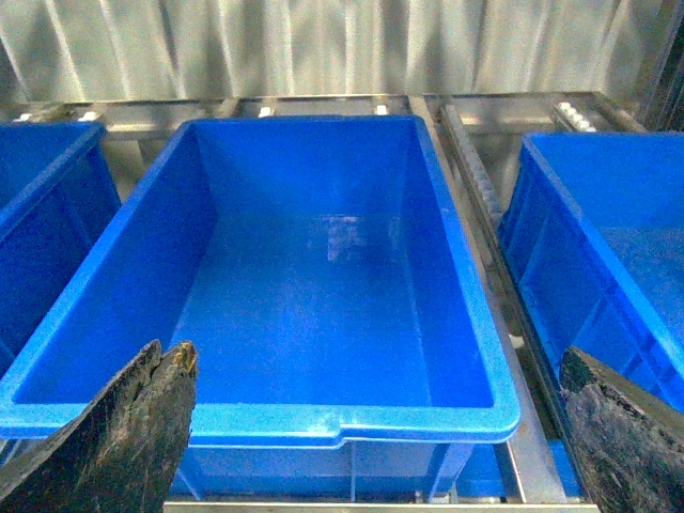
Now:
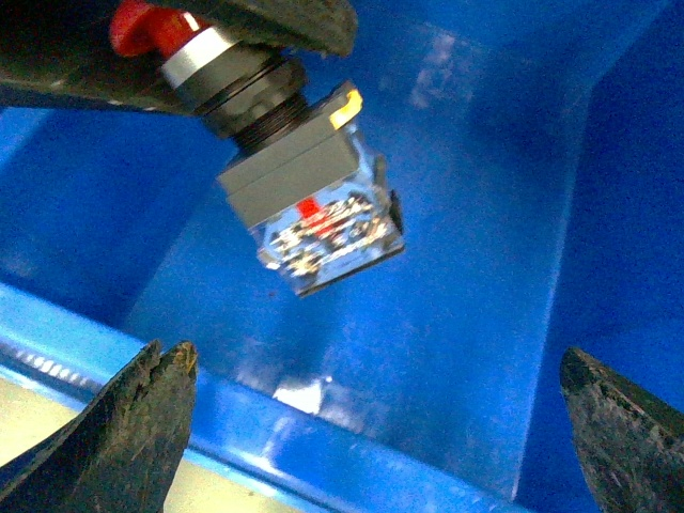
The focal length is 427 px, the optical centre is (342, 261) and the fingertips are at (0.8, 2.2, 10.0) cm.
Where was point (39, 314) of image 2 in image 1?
[63, 411]
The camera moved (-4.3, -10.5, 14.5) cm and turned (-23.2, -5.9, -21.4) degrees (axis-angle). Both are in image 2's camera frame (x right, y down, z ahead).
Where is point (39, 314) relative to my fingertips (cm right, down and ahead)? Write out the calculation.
In image 1: (63, 411)
Lens distortion: small
With the camera's turn undone = (63, 411) rotated by (23.2, 5.9, 21.4) degrees = (122, 137)
Disparity in y = 137 - 314 = -177 px
Pixels from centre = 137 - 261 = -124 px
Depth = (focal length · move down - pixels from centre · move ahead) / disparity = (427 · (-10.5) - (-124) · 14.5) / (-177) = (-4483.5 - (-1798)) / (-177) = -2685.5 / (-177) = 15.2 cm
Right of the camera ≈ -11.0 cm
Down from the camera ≈ 1.9 cm
From the fingertips = (right, down, depth) - fingertips = (-11.0, 1.9, 15.2) - (0.8, 2.2, 10.0) = (-11.8, -0.3, 5.2) cm
Between the fingers? no
